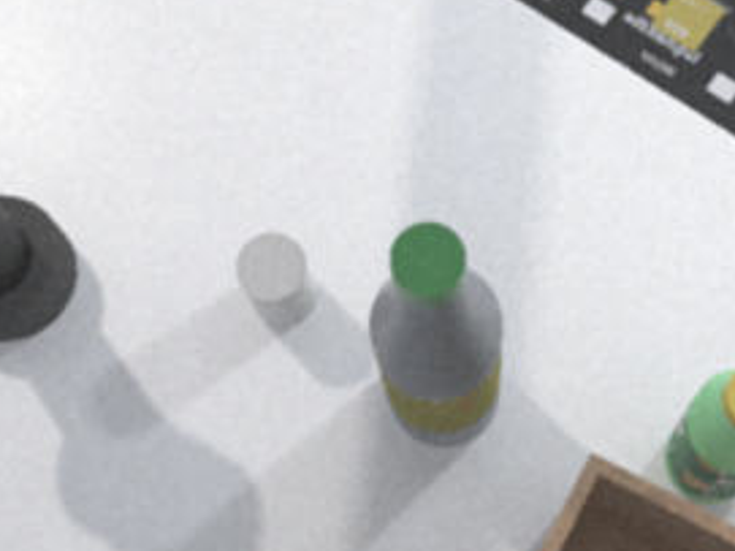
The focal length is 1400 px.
**Question:** Would you say the cylinder @ x=277, y=278 lies more than 1.7 meters from where the camera is? Write 1 for yes and 0 for no.
**Answer:** 0

**Question:** The bottle @ x=438, y=337 is how far from the camera? [meters] Tell me briefly.
**Answer:** It's 0.585 meters away.

**Question:** If I'm looking through this camera, how far away is the spot at x=562, y=356? [meters] Tell me briefly.
**Answer:** Close to 0.757 meters.

**Question:** is the spot at x=172, y=213 closer than 1 meter to the camera
Write 1 for yes and 0 for no.
**Answer:** 1

**Question:** How far is the bottle @ x=438, y=337 located from the spot at x=511, y=308? [meters] Tell me briefly.
**Answer:** Around 0.190 meters, point to point.

**Question:** Of the spot at x=492, y=297 and the spot at x=6, y=259, which lies nearer to the camera? Tell me briefly.
**Answer:** The nearer one is the spot at x=492, y=297.

**Question:** Estimate, in the real 3D scene, the distance from the spot at x=172, y=213 to the cylinder @ x=277, y=278. [meters] Tell me briefly.
**Answer:** It comes to 0.104 meters.

